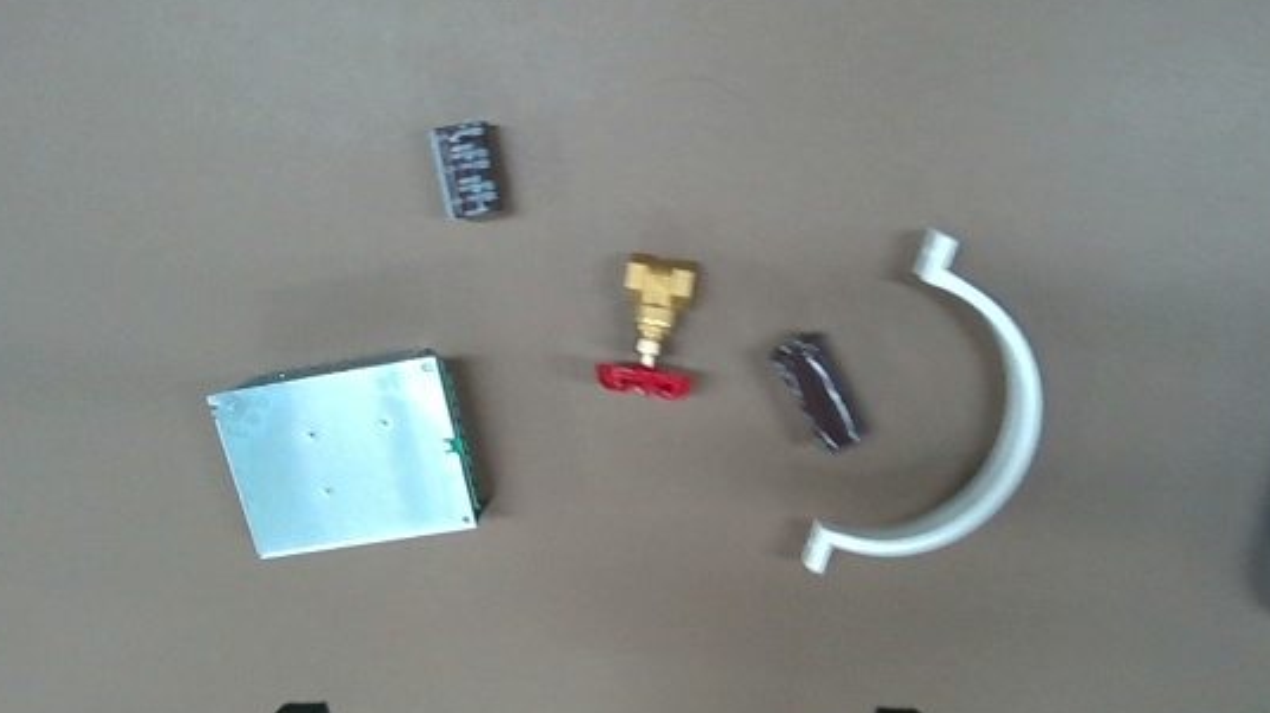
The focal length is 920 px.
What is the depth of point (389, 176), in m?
0.496
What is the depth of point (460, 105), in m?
0.484
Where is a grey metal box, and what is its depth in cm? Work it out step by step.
Pixel: (349, 453)
Endpoints: (233, 474), (462, 437)
Span in pixels = sqrt((462 - 233)**2 + (474 - 437)**2) = 232 px
True span ~ 13.1 cm
Depth = focal length * true span / span in pixels = 920 * 13.1 / 232 = 51.9 cm
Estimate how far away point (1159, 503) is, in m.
0.528
